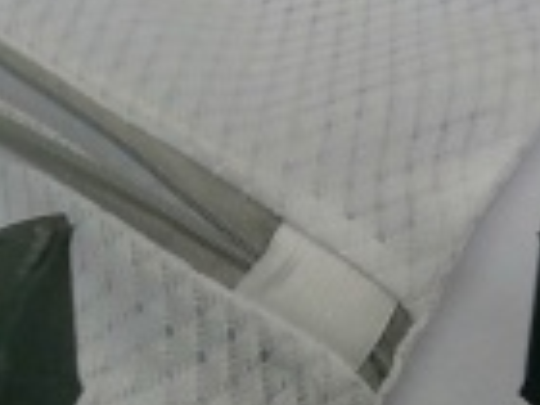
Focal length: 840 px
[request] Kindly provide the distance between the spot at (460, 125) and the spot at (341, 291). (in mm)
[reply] I'd say 55 millimeters.
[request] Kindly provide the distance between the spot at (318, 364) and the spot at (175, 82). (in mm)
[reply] I'd say 78 millimeters.
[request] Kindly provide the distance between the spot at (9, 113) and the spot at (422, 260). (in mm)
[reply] I'd say 90 millimeters.
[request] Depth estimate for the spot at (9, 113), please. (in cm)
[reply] That's 17.5 centimeters.
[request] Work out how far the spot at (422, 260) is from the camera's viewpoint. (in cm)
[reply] About 15.6 centimeters from the camera.
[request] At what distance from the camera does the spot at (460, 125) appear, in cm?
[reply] 18.1 centimeters or so.
